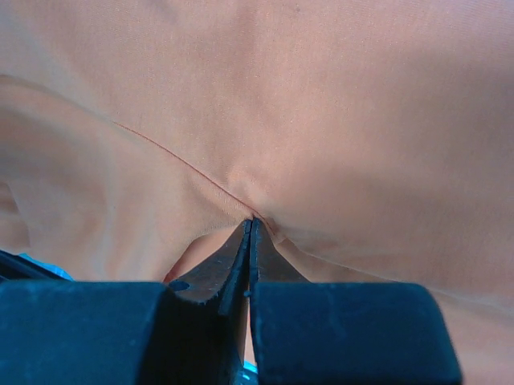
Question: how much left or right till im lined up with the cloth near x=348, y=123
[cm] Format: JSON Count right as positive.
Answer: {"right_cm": 3.9}

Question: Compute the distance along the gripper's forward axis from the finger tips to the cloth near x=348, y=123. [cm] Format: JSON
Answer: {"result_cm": 1.9}

